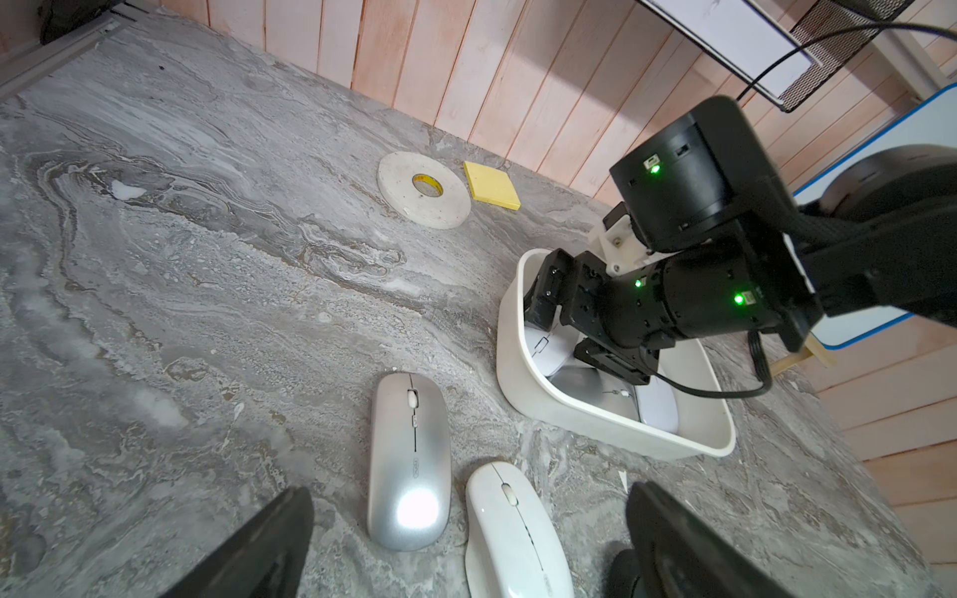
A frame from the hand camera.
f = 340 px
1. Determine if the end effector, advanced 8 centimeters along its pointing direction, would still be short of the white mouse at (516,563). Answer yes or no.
No.
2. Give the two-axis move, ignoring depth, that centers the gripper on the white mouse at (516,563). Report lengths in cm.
2.8 centimeters right and 13.5 centimeters down.
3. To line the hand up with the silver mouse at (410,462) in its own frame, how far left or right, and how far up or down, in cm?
Go 3.8 centimeters left and 9.4 centimeters down.
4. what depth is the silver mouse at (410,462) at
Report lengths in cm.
The depth is 21.7 centimeters.
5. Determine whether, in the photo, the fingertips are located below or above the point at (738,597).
In the photo, the fingertips are above the point at (738,597).
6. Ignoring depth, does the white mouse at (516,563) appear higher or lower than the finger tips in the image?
In the image, the white mouse at (516,563) appears lower than the finger tips.
